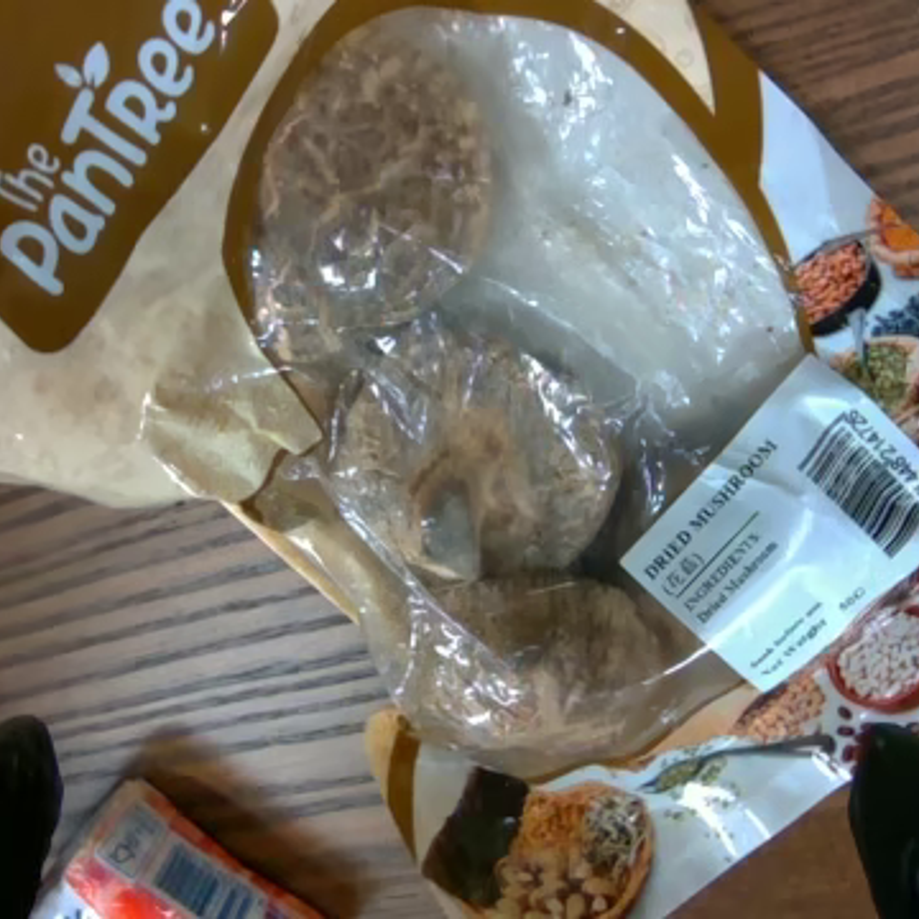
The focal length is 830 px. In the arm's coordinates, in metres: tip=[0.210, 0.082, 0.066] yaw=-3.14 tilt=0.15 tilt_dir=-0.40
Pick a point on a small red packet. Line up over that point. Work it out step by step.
Small red packet: at (146, 871)
Spot straight below the gripper: (494, 560)
Gap right in the picture ~ -0.082 m
Gap up in the picture ~ -0.098 m
Picture right, in the arm's axes = (cos(yaw), sin(yaw)) = (cos(-3.14), sin(-3.14)) = (-1.000, -0.002)
Picture up, in the arm's axes = (-sin(yaw), cos(yaw)) = (0.002, -1.000)
Move = gap right * picture right + gap up * picture up = -0.082 * (-1.000, -0.002) + (-0.098) * (0.002, -1.000) = (0.082, 0.098) m
New position = tip + move = (0.210, 0.082) + (0.082, 0.098) = (0.292, 0.180) m
Length of the move = sqrt(0.082**2 + 0.098**2) = 0.128 m
Lined up before the move (within 0.02 m)? 0.128 >= 0.02, so no
